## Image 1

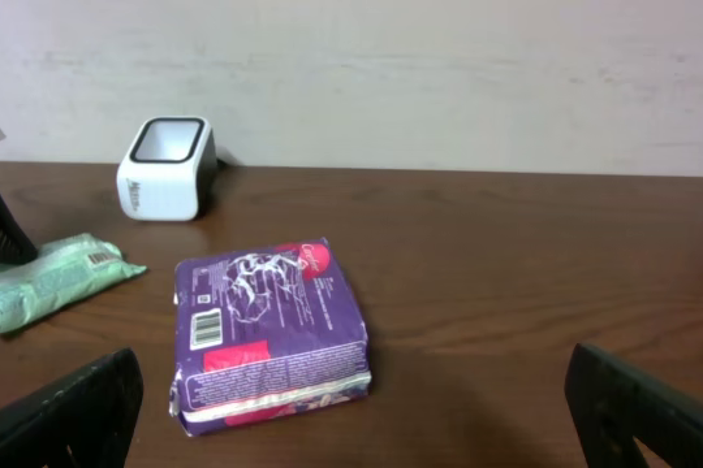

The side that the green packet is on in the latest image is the left.
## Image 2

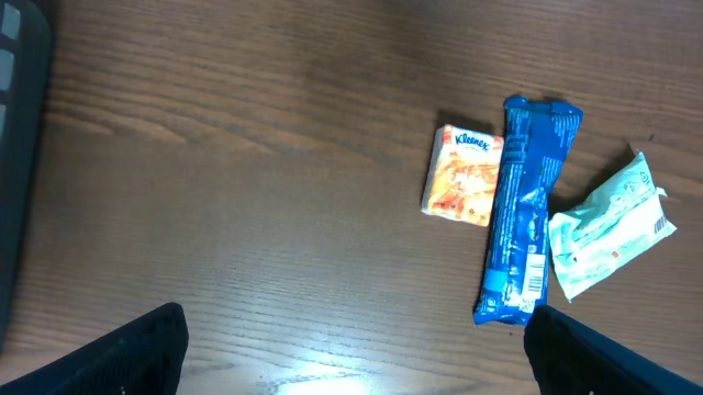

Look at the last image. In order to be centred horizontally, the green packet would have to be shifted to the left.
